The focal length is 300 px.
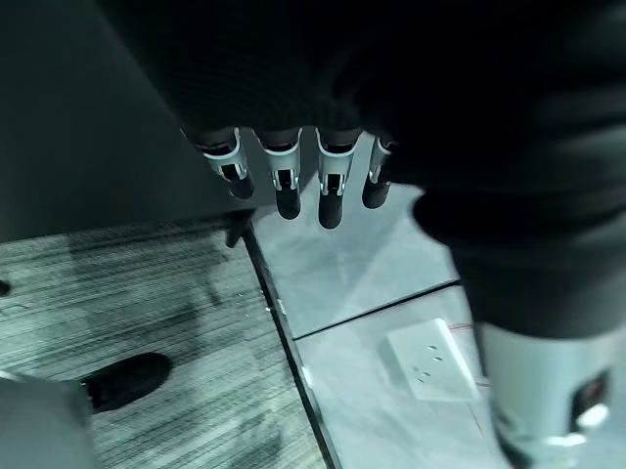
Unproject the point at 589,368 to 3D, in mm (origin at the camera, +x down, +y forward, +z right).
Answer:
(40, 106, 94)

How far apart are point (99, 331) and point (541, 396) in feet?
2.087

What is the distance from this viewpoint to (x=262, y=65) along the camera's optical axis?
0.207 ft

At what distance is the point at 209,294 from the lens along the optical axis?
25.50 inches

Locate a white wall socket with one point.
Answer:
[430,360]

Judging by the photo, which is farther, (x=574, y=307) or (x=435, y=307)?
(x=435, y=307)

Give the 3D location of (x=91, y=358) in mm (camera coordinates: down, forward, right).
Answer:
(178, 521, -388)

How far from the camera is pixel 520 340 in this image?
0.109 metres

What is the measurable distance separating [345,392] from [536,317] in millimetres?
508

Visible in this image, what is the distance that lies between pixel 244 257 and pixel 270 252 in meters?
0.070

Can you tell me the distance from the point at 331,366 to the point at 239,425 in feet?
0.714

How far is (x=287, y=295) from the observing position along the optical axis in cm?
67.7

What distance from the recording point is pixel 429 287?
1.098 feet

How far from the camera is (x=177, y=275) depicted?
0.628m

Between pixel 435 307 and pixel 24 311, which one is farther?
pixel 24 311

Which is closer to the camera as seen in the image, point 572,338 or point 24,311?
point 572,338

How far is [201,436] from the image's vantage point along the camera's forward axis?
56.5cm

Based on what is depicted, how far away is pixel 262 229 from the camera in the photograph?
2.337 ft
